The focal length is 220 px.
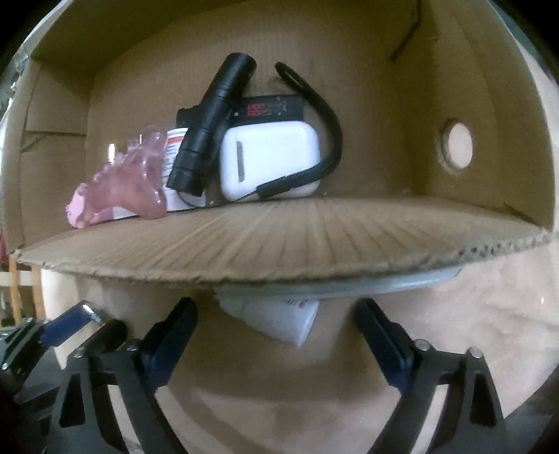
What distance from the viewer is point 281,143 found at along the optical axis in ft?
0.326

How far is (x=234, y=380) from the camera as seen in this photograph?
110 millimetres

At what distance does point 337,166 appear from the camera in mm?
110

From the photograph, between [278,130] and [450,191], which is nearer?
[450,191]

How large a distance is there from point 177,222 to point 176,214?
2.9 centimetres

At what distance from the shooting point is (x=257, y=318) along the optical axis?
0.102 meters

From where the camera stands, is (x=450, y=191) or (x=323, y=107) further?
(x=323, y=107)

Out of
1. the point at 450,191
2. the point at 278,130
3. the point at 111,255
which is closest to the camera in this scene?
the point at 111,255

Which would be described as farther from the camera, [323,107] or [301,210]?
[323,107]

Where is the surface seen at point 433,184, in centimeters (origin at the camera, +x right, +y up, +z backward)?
(7.9, 2.9, -8.5)

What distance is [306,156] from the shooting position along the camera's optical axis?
0.100 metres

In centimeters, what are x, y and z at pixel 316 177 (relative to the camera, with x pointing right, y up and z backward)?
(1.9, 3.2, -10.2)

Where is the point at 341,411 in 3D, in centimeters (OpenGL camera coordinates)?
(3.9, -10.5, -9.8)

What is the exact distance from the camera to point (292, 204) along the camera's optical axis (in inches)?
3.54

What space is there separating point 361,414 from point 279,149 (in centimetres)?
16.4

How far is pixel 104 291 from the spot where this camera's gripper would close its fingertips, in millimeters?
145

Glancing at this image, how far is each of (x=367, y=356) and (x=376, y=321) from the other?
0.034 m

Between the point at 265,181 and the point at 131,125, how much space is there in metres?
0.129

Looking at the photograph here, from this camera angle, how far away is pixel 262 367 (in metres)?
0.109

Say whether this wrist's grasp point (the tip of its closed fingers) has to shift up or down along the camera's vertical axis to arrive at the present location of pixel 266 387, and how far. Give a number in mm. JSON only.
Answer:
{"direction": "down", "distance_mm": 50}

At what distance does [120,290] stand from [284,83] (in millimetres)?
183

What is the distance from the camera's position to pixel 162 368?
0.065 m

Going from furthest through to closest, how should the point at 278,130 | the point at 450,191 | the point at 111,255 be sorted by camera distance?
the point at 278,130
the point at 450,191
the point at 111,255

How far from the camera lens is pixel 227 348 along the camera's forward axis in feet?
0.369

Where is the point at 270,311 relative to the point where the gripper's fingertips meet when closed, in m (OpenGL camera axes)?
(-0.005, 0.004, 0.031)

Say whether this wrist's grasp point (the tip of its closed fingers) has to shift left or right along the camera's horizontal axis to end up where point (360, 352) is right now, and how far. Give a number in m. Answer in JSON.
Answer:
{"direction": "right", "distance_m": 0.044}
